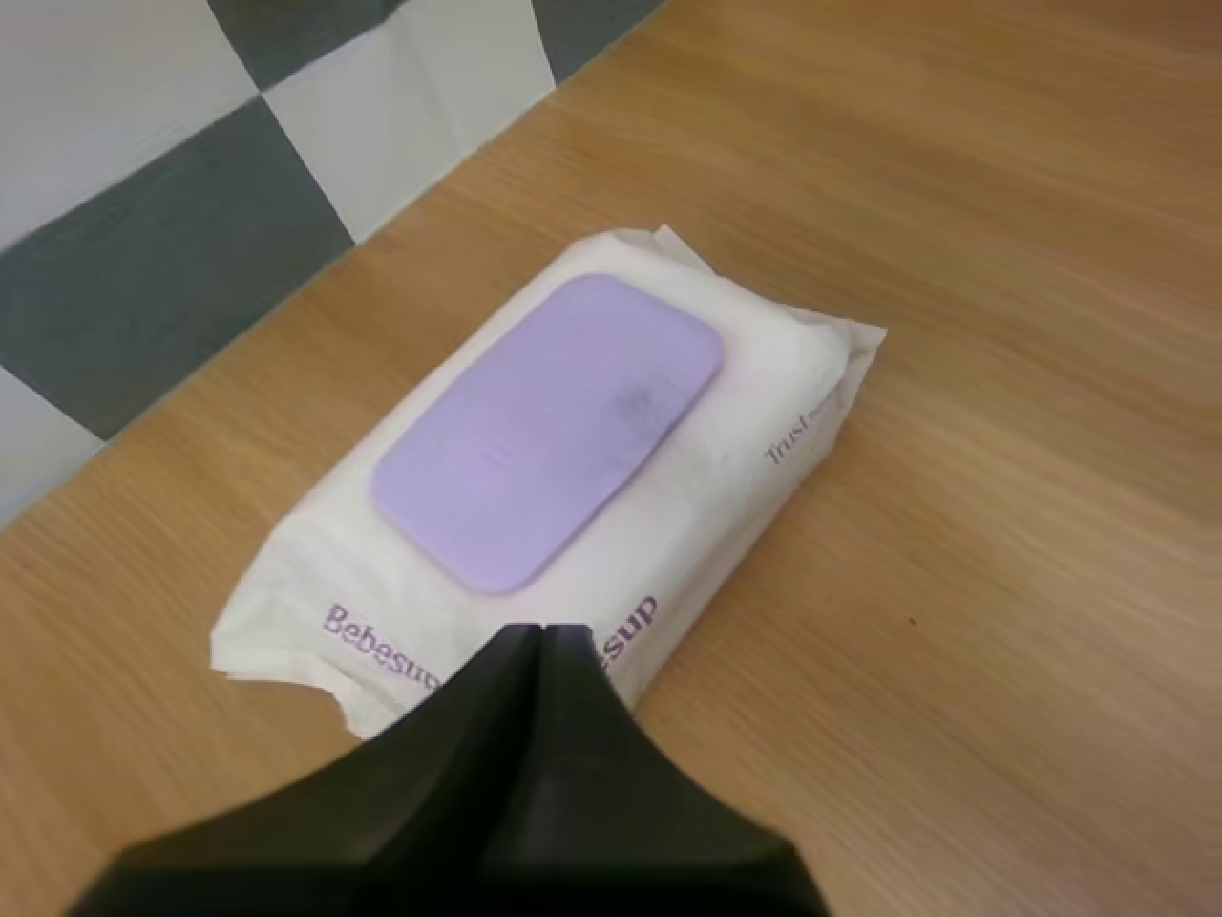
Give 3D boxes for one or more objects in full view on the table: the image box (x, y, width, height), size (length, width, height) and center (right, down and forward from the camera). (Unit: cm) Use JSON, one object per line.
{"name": "white wet wipes pack", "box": [212, 227, 672, 510], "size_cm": [22.4, 11.2, 7.7], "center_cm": [-1.3, 1.3, 25.2]}

